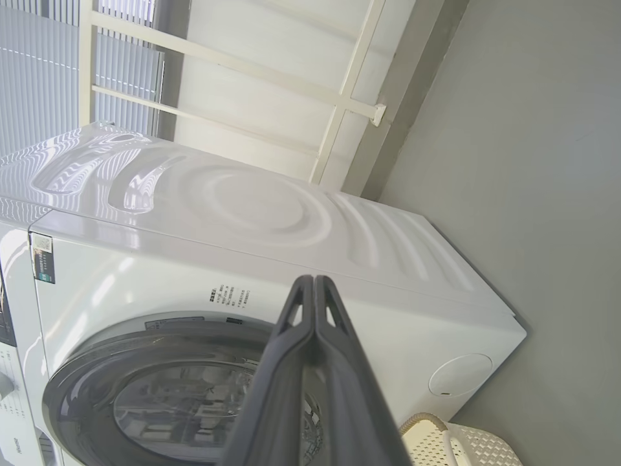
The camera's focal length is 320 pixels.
Query: Can you tell me whether pixel 223,358 or pixel 376,209 is closer to the camera?
[a] pixel 223,358
[b] pixel 376,209
Result: [a]
Query: Pixel 601,244 or pixel 429,415: which one is farther away from the camera?
[a] pixel 429,415
[b] pixel 601,244
Result: [a]
Query: Determine whether pixel 235,208 is positioned at a distance of less than 0.26 m from the camera.
[a] No
[b] Yes
Result: [a]
Query: Taking 0.8 m as the threshold, is pixel 546,49 beyond it from the camera?
[a] No
[b] Yes
Result: [a]
